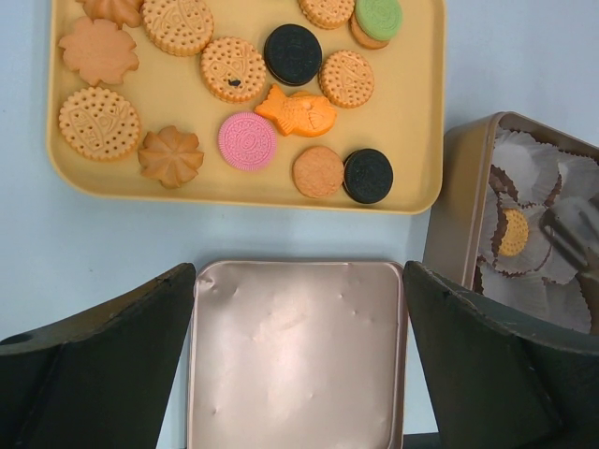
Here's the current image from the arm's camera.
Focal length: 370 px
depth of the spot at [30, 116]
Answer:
about 23.1 centimeters
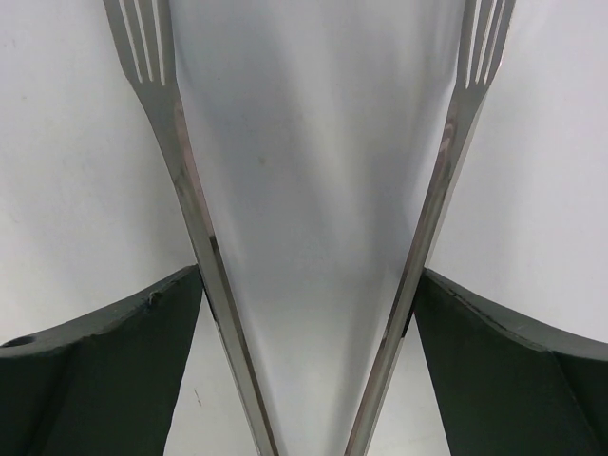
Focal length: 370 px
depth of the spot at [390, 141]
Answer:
about 13.4 centimeters
